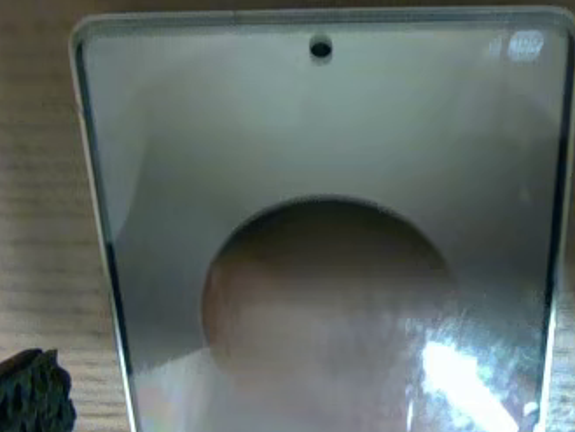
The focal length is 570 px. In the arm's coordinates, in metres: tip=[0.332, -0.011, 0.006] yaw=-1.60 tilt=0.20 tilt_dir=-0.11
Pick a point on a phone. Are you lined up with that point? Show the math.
Phone: pixel (322, 256)
Spot straight below the gripper: (347, 357)
Gap right in the picture ≈ -0.005 m
Gap up in the picture ≈ 0.021 m
Picture right, in the arm's axes = (cos(yaw), sin(yaw)) = (cos(-1.60), sin(-1.60)) = (-0.029, -1.000)
Picture up, in the arm's axes = (-sin(yaw), cos(yaw)) = (1.000, -0.029)
Move = gap right * picture right + gap up * picture up = -0.005 * (-0.029, -1.000) + 0.021 * (1.000, -0.029) = (0.021, 0.004) m
Target = tip + move = (0.332, -0.011) + (0.021, 0.004) = (0.353, -0.007) m
Length of the move = sqrt(0.021^2 + 0.004^2) = 0.021 m
Lined up (within 0.02 m)? 0.021 >= 0.02, so no
